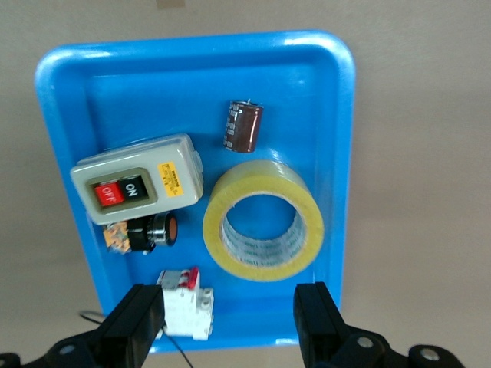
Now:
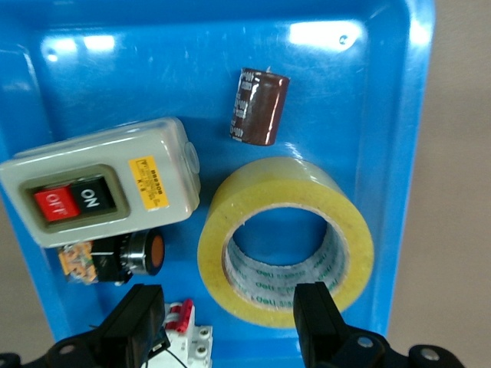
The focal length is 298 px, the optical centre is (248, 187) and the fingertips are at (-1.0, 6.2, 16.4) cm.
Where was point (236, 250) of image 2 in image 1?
[230, 228]
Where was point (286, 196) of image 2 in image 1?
[261, 187]
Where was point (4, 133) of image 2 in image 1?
[70, 146]
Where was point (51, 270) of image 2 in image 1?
[97, 242]
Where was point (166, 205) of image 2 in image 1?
[181, 194]
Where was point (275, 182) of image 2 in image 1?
[254, 178]
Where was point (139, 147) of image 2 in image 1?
[163, 156]
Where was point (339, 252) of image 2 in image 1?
[301, 226]
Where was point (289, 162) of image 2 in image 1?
[264, 163]
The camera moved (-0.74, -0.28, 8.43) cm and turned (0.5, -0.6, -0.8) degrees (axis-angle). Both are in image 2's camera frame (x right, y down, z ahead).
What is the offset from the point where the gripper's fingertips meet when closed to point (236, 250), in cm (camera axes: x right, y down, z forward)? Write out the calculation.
Match in image 1: (230, 228)
Lens distortion: small
With the camera's turn undone = (230, 228) rotated by (-0.5, 0.6, 0.8) degrees = (233, 230)
Parallax in y = 230 - 250 = -20 px
Pixels from centre = 230 - 187 = 43 px
Depth = (focal length · move down - pixels from centre · move ahead) / parallax = (298 · (-0.28) - 43 · 8.43) / (-20) = (-83.44 - 362.49) / (-20) = -445.93 / (-20) = 22.3 cm
Right of the camera = (x - centre x) · depth / focal length = (236 - 248) · 22.3 / 298 = -0.9 cm
Down from the camera = (y - centre y) · depth / focal length = (250 - 187) · 22.3 / 298 = 4.7 cm
Offset = (right, down, depth) - fingertips = (-0.9, 4.7, 22.3) - (-1.0, 6.2, 16.4) = (0.1, -1.5, 5.9) cm
If I closed now, would that point be between the fingertips? no
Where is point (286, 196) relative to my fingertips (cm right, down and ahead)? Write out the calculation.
Match in image 1: (261, 187)
Lens distortion: small
With the camera's turn undone = (261, 187) rotated by (-0.5, 0.6, 0.8) degrees = (264, 190)
Parallax in x = 264 - 286 = -22 px
Pixels from centre = 264 - 248 = 16 px
Depth = (focal length · move right - pixels from centre · move ahead) / parallax = (298 · (-0.74) - 16 · 8.43) / (-22) = (-220.52 - 134.88) / (-22) = -355.4 / (-22) = 16.2 cm
Right of the camera = (x - centre x) · depth / focal length = (286 - 248) · 16.2 / 298 = 2.1 cm
Down from the camera = (y - centre y) · depth / focal length = (196 - 187) · 16.2 / 298 = 0.5 cm
Offset = (right, down, depth) - fingertips = (2.1, 0.5, 16.2) - (-1.0, 6.2, 16.4) = (3.1, -5.7, -0.2) cm
If I closed now, would that point be between the fingertips? no
